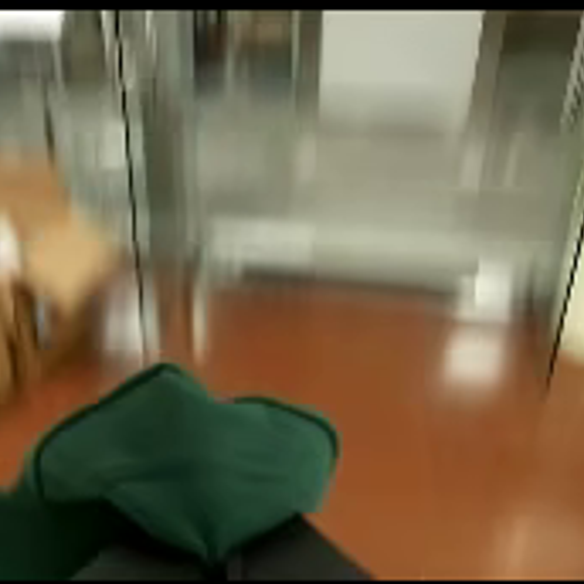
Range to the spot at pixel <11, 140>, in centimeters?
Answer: 103.5 centimeters
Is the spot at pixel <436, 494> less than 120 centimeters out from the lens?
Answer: yes
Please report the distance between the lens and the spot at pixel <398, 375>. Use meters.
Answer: 0.997 meters
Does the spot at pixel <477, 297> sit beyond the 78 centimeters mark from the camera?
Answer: yes
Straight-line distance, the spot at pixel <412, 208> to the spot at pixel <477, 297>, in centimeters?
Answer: 16.0 centimeters
